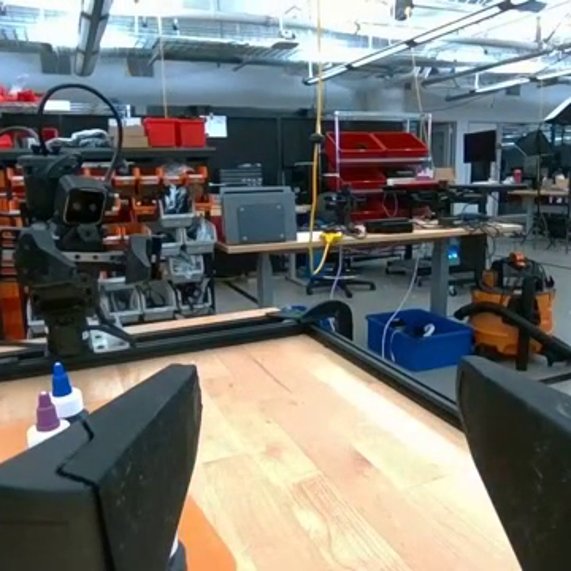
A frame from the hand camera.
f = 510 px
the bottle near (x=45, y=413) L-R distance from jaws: Left: 18.9 centimeters
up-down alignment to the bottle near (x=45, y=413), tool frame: Down: 16.6 centimeters
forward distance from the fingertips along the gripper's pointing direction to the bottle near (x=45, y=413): 22.6 centimeters
